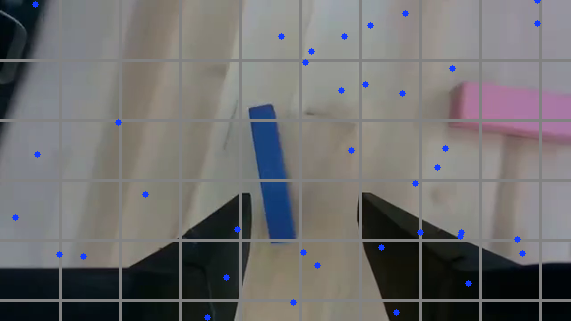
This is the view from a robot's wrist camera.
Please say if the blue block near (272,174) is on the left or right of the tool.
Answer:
left
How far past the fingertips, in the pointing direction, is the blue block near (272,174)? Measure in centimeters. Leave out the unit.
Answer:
4.7
